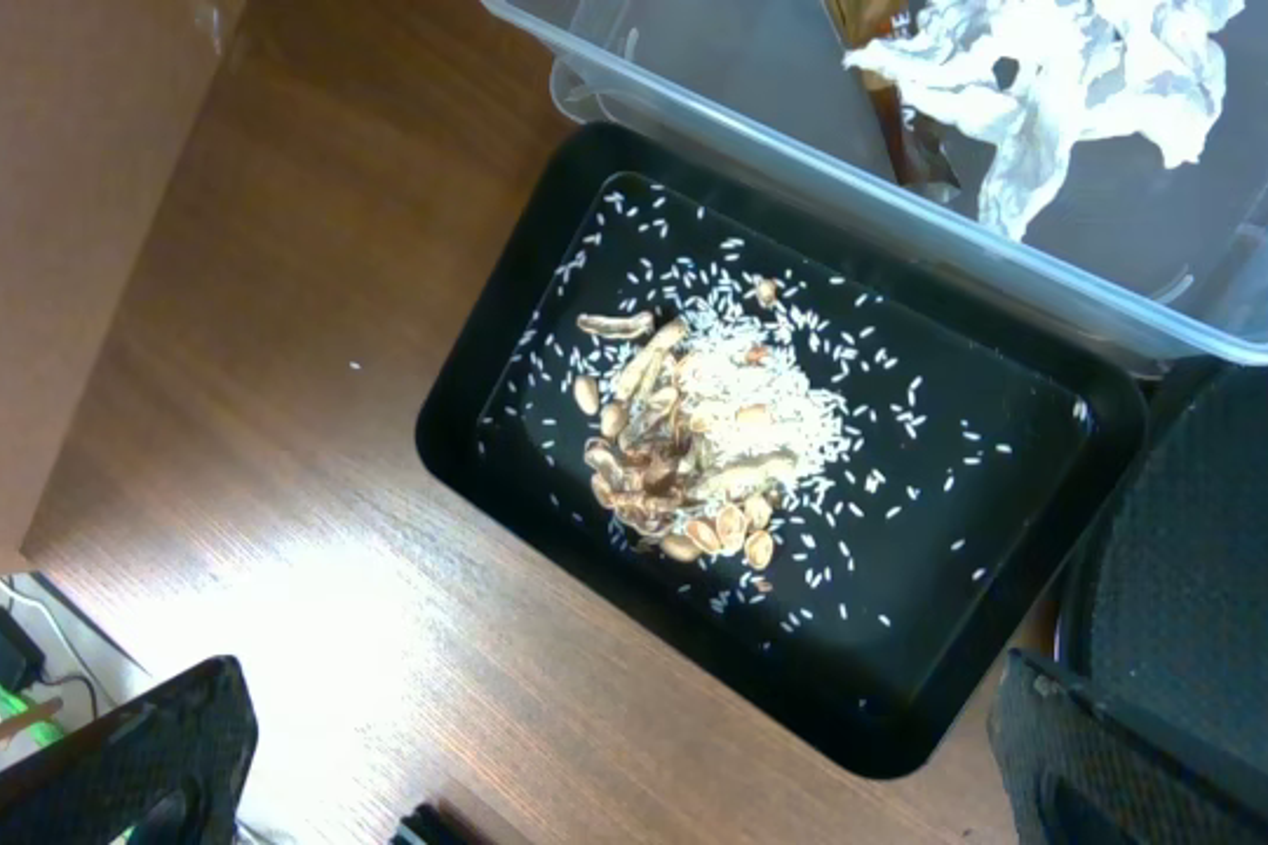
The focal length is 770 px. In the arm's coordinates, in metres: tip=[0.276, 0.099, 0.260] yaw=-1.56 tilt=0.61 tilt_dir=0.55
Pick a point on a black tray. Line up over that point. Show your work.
Black tray: at (865, 679)
Spot straight below the gripper: (824, 531)
Error right in the picture: about 0.017 m
Error up in the picture: about -0.065 m
Picture right, in the arm's axes = (cos(yaw), sin(yaw)) = (cos(-1.56), sin(-1.56)) = (0.011, -1.000)
Picture up, in the arm's axes = (-sin(yaw), cos(yaw)) = (1.000, 0.011)
Move = error right * picture right + error up * picture up = 0.017 * (0.011, -1.000) + (-0.065) * (1.000, 0.011) = (-0.065, -0.018) m
Goal = tip + move = (0.276, 0.099) + (-0.065, -0.018) = (0.211, 0.081) m
Length of the move = sqrt((-0.065)^2 + (-0.018)^2) = 0.067 m
Lined up before moving (within 0.02 m)? 0.067 >= 0.02, so no
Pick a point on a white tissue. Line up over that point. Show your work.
White tissue: at (1121, 59)
Spot straight below the gripper: (824, 531)
Error right in the picture: about 0.112 m
Error up in the picture: about 0.180 m
Picture right, in the arm's axes = (cos(yaw), sin(yaw)) = (cos(-1.56), sin(-1.56)) = (0.011, -1.000)
Picture up, in the arm's axes = (-sin(yaw), cos(yaw)) = (1.000, 0.011)
Move = error right * picture right + error up * picture up = 0.112 * (0.011, -1.000) + 0.180 * (1.000, 0.011) = (0.181, -0.110) m
Goal = tip + move = (0.276, 0.099) + (0.181, -0.110) = (0.457, -0.011) m
Length of the move = sqrt(0.181^2 + (-0.110)^2) = 0.212 m
Lined up before moving (within 0.02 m)? 0.212 >= 0.02, so no
